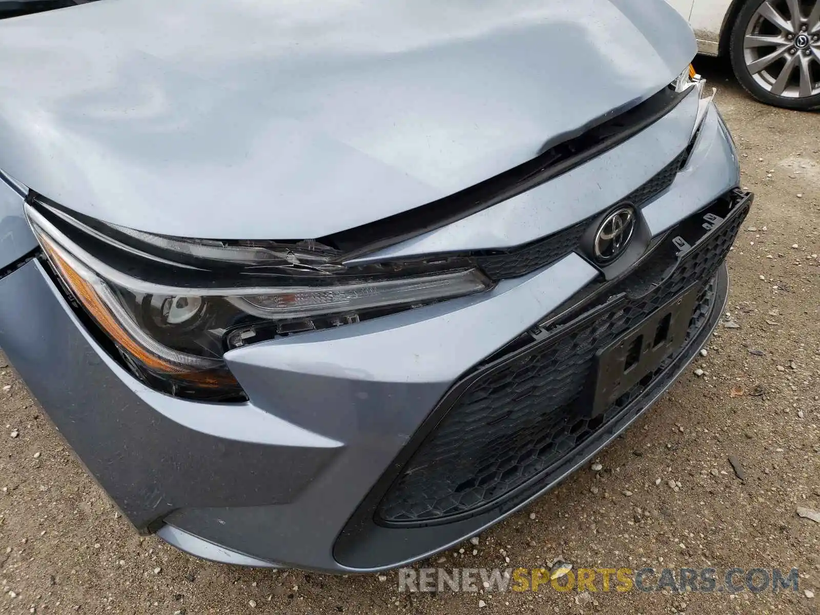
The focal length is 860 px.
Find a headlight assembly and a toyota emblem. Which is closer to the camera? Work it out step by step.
Headlight assembly: at (222, 293), depth: about 125.9 cm
Toyota emblem: at (614, 234), depth: about 143.8 cm
Depths: 125.9 < 143.8
Answer: headlight assembly
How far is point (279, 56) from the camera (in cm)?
146.8
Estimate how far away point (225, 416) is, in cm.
127.9
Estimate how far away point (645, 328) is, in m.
1.522
